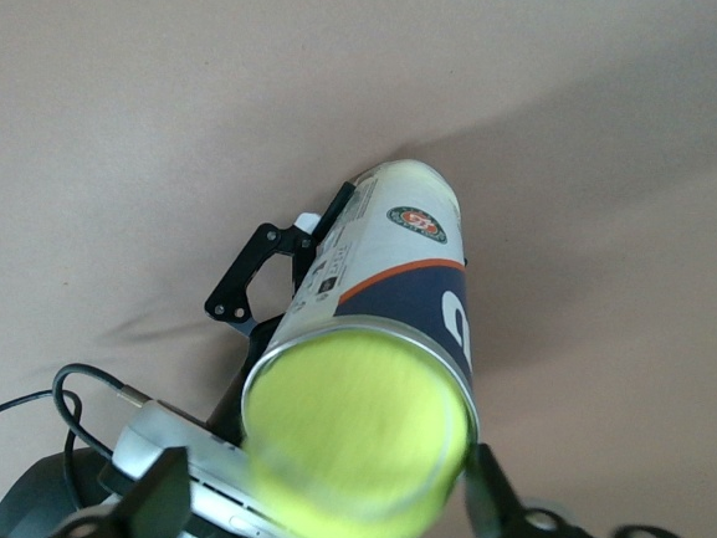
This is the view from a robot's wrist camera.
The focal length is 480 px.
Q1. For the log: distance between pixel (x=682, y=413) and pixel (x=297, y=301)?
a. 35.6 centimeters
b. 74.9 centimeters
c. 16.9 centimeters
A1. a

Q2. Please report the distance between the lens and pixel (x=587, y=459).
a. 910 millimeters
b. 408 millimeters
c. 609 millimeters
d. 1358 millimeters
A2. b

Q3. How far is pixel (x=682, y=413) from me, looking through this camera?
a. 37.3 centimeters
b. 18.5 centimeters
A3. a

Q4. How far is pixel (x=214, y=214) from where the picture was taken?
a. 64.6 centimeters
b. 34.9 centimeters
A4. b

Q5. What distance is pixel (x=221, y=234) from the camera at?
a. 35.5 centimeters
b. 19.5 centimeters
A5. a

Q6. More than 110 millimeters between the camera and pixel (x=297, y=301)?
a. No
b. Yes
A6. b

